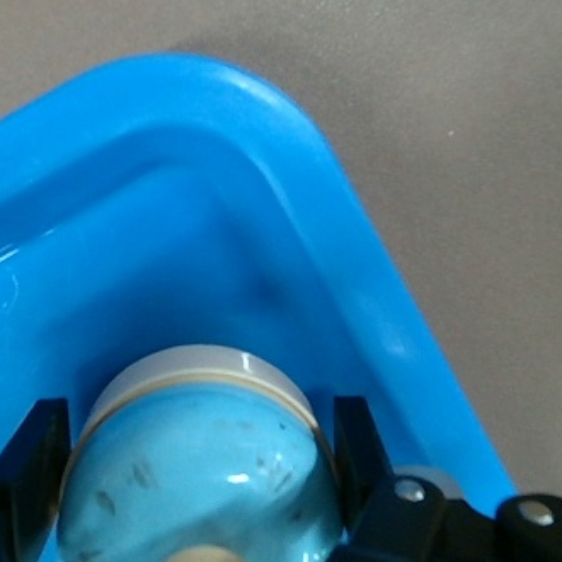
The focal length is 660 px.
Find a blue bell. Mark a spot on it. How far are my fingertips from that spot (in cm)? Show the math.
Where the fingertips would meet: at (198, 424), depth ≈ 16.4 cm
Blue bell: at (201, 472), depth ≈ 12.4 cm
Ahead = object depth − fingertip depth = 12.4 − 16.4 = -4.0 cm
Right of the fingertips ≈ 0.3 cm
Down from the fingertips ≈ -0.5 cm
Straight-line distance = √(ahead² + right² + down²) = √((-4.0)² + 0.3² + (-0.5)²) = 4.0 cm
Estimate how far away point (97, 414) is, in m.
0.144
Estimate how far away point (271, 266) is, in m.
0.159
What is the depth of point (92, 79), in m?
0.126
